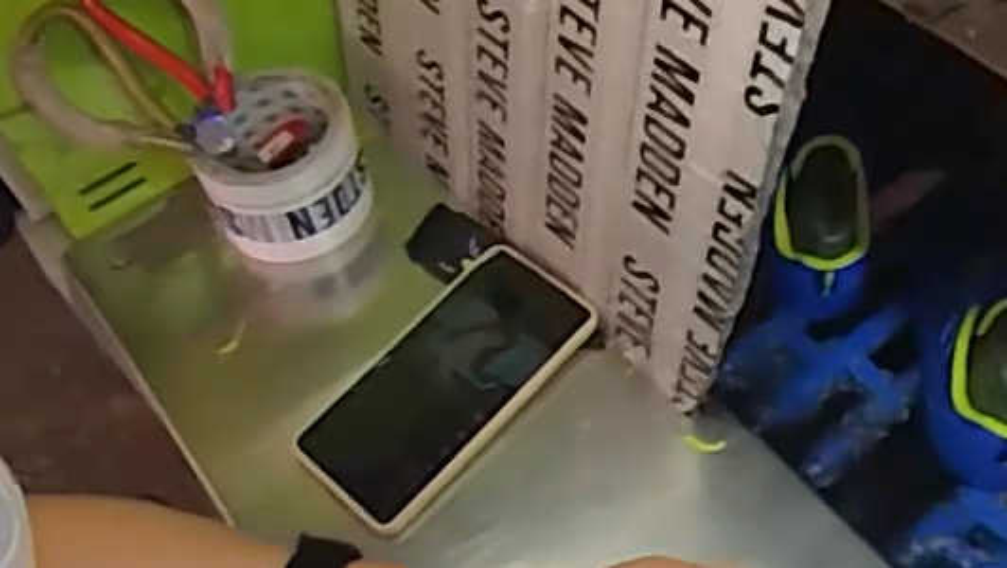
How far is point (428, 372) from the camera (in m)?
0.567
